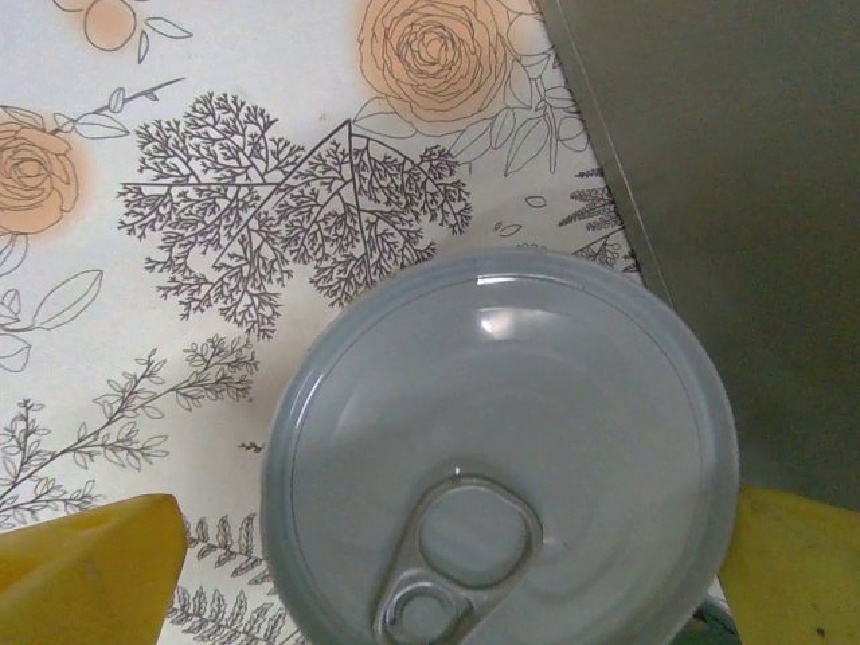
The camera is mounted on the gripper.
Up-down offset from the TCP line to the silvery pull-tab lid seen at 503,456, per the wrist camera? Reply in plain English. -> Offset is 2.0 cm up.
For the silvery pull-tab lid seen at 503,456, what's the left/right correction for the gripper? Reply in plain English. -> About 0.9 cm right, I think.
